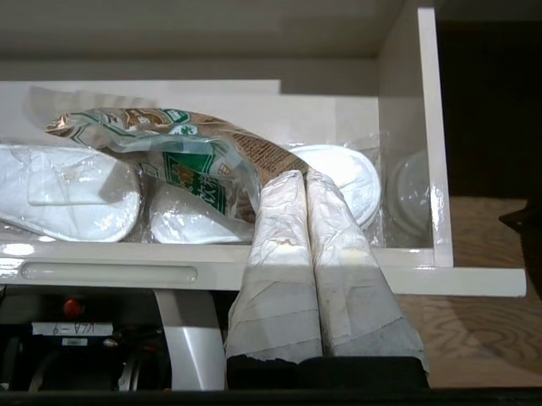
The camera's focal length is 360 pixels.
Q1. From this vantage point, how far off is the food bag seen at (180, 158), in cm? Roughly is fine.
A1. about 29 centimetres

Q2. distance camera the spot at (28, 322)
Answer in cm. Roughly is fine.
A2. about 58 centimetres

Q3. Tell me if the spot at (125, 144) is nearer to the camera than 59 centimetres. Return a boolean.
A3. true

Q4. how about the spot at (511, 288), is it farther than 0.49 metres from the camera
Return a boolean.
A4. false

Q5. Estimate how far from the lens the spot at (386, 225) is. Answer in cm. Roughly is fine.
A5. about 40 centimetres

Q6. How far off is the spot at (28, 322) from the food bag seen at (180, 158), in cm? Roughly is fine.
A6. about 49 centimetres

